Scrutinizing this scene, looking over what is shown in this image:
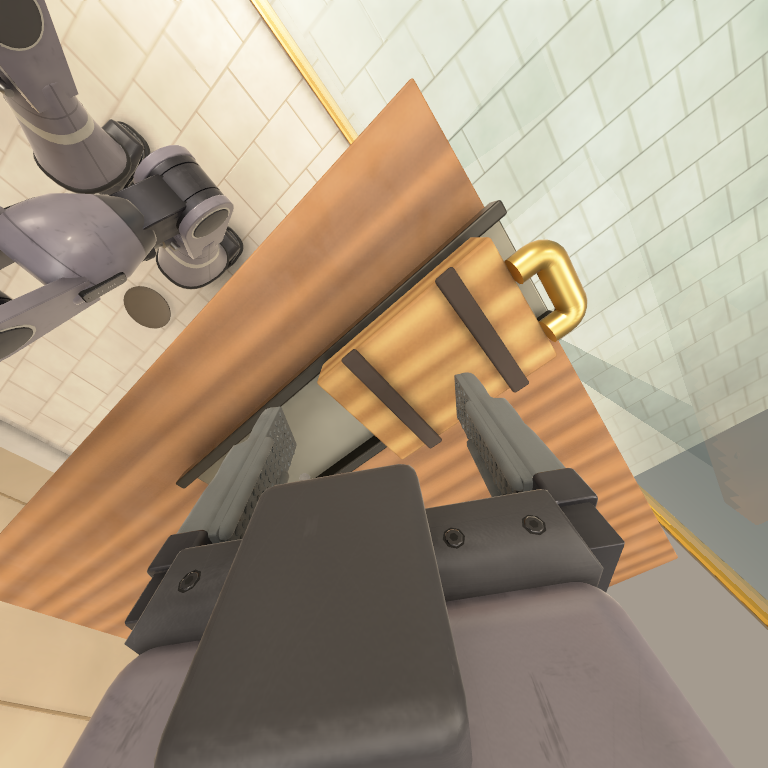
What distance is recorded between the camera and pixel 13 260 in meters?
0.387

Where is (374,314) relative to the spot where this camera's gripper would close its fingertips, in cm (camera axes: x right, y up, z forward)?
(0.0, 6.3, 3.5)

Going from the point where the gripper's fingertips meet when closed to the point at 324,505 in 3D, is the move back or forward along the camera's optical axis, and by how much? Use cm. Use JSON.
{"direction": "back", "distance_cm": 10.9}

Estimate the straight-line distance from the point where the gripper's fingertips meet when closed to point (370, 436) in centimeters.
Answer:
10.8

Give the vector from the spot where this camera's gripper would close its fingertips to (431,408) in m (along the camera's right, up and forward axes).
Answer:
(0.040, -0.002, 0.035)

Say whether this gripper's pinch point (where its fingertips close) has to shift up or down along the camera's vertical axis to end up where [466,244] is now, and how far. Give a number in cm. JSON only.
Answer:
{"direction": "up", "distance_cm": 9.8}

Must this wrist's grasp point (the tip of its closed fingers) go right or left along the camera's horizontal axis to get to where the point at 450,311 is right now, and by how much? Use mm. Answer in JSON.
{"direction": "right", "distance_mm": 46}

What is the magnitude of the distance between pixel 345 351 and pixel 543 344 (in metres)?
0.126

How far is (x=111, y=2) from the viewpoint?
630 mm

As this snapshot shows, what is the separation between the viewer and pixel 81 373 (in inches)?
40.45

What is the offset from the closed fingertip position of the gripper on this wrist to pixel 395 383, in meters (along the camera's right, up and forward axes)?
(0.014, 0.016, 0.024)

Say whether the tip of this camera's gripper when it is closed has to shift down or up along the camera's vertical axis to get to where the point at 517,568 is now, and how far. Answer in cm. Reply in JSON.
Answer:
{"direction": "down", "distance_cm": 2.1}

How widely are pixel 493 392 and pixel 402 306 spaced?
3.37 inches

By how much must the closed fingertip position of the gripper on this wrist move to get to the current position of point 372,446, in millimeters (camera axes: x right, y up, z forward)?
(-3, -40, 90)

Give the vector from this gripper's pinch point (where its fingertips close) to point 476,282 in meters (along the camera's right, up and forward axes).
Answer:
(0.059, 0.072, -0.002)

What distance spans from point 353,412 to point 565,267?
147mm

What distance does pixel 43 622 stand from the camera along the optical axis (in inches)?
35.32

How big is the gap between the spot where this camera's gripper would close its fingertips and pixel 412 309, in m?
0.063

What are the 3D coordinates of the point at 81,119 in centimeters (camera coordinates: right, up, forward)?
(-60.0, 52.4, 55.2)

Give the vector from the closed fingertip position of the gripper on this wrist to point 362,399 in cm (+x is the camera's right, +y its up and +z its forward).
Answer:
(-0.7, 0.5, 2.8)
